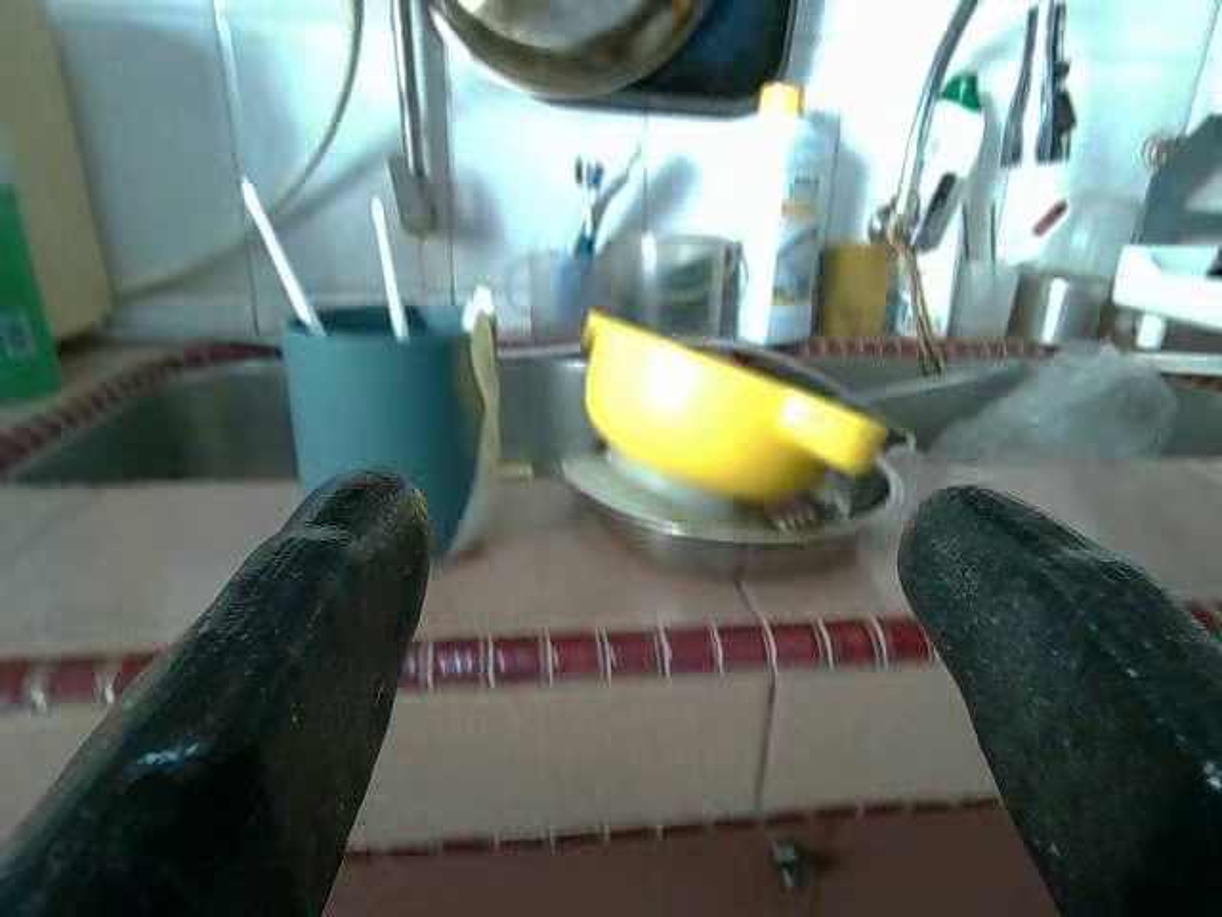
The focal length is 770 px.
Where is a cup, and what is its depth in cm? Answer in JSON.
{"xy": [375, 400], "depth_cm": 26.2}
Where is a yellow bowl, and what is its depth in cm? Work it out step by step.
Pixel: (722, 428)
Endpoints: (696, 484), (740, 368)
Span in the image = sqrt((740 - 696)^2 + (484 - 368)^2) = 124 px
Real span ≈ 4.6 cm
Depth = focal length * real span / span in the image = 770 * 4.6 / 124 = 28.6 cm
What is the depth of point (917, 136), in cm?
73.7
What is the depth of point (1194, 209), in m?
0.78
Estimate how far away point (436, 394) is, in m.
0.27
